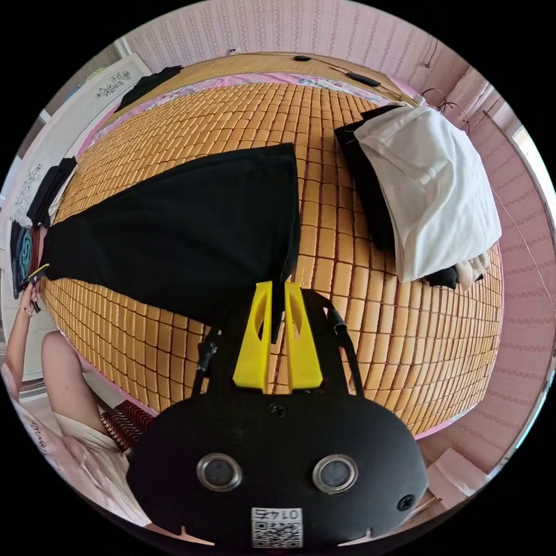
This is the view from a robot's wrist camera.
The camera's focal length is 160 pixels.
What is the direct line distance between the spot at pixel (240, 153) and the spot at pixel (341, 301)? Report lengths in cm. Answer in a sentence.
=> The distance from the spot at pixel (240, 153) to the spot at pixel (341, 301) is 25.0 centimetres.
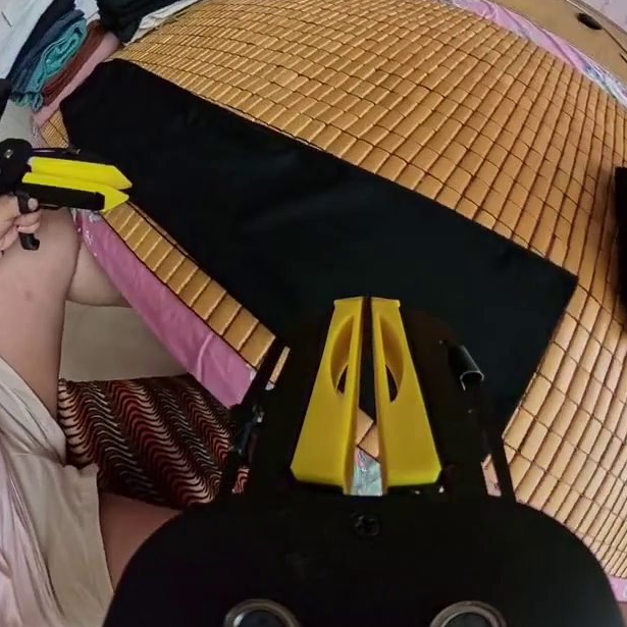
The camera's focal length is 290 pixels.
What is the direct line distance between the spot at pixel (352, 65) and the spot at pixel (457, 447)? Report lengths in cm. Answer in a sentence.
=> The distance from the spot at pixel (352, 65) to the spot at pixel (457, 447) is 49.0 centimetres.
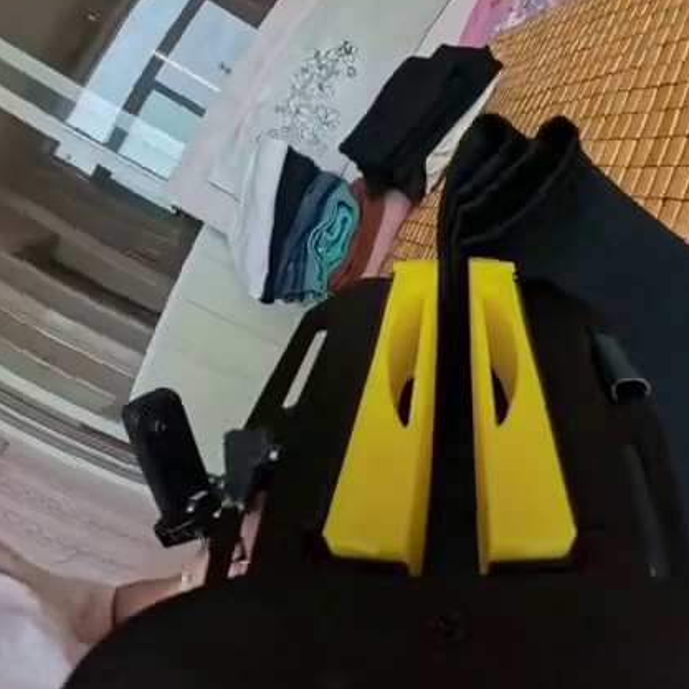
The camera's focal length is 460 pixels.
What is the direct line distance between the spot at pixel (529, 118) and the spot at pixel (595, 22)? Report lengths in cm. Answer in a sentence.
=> The distance from the spot at pixel (529, 118) to the spot at pixel (595, 22) is 20.2 centimetres.
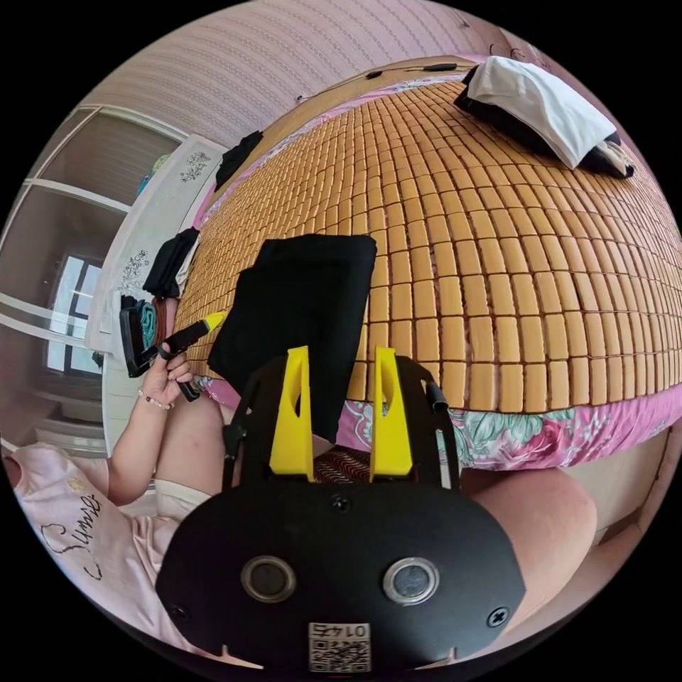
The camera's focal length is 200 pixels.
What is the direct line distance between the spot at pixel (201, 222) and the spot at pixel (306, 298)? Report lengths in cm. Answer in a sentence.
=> The distance from the spot at pixel (201, 222) to the spot at pixel (306, 298) is 126.8 centimetres.
